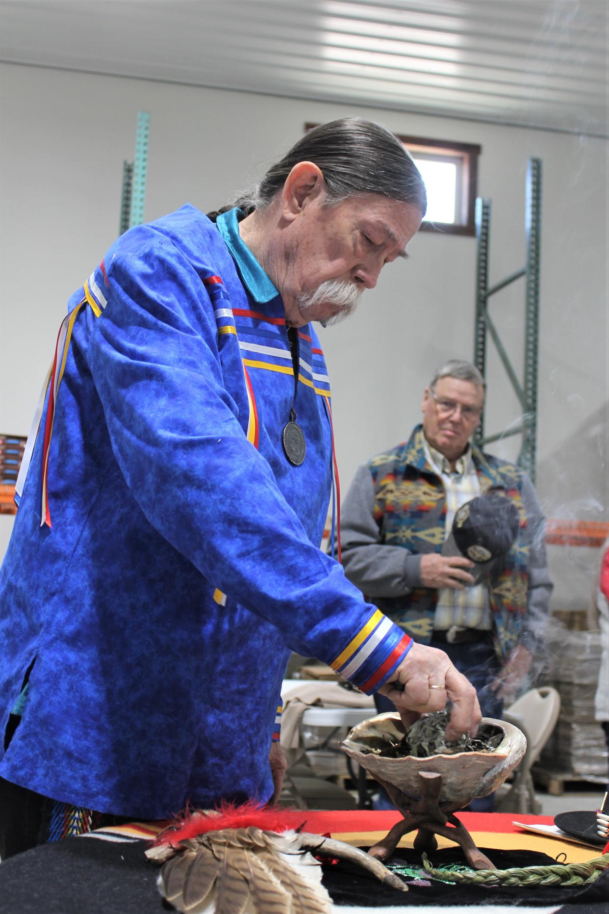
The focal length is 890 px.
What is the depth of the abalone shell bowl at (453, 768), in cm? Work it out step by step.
Edge pixels: (340, 747), (522, 757)
True span ~ 20.4 cm
Apparent span = sqrt((522 - 340)**2 + (757 - 747)**2) = 182 px
Depth = focal length * true span / apparent span = 890 * 20.4 / 182 = 99.8 cm
